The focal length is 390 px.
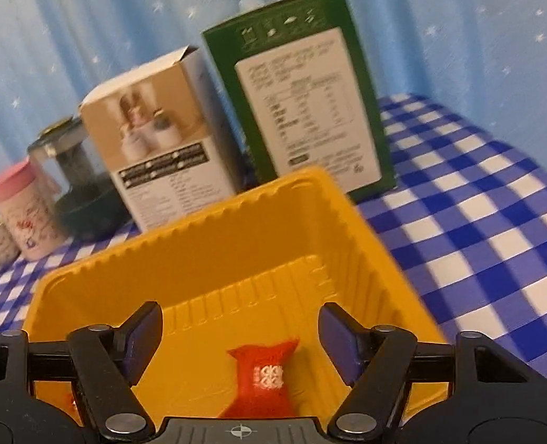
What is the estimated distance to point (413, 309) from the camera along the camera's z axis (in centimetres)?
18.5

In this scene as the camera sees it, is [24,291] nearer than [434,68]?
Yes

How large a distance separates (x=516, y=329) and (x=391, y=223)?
153 millimetres

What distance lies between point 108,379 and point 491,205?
33.2cm

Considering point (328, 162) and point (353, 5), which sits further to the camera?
point (353, 5)

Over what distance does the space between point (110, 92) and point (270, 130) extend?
0.19m

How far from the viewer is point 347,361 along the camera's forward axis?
100mm

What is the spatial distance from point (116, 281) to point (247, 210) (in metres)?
0.13

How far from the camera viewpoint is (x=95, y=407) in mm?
59

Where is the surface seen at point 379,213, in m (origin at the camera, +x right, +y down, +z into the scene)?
(0.098, -0.008, 0.356)

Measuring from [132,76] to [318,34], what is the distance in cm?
21.9

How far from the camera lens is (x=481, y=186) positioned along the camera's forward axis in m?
0.33

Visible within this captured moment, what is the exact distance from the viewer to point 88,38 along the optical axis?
627 millimetres

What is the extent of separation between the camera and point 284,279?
319 mm

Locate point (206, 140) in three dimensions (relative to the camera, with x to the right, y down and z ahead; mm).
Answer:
(-72, -89, 415)

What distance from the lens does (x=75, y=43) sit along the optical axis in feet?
2.11

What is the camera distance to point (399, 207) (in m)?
0.35

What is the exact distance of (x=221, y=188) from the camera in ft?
1.46

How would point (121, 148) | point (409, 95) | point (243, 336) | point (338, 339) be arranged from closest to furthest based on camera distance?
point (338, 339) → point (243, 336) → point (121, 148) → point (409, 95)

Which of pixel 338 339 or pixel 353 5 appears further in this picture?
pixel 353 5

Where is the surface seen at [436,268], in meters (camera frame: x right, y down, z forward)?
(0.124, 0.035, 0.280)

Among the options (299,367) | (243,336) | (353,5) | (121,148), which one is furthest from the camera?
(353,5)

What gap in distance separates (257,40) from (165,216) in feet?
0.82
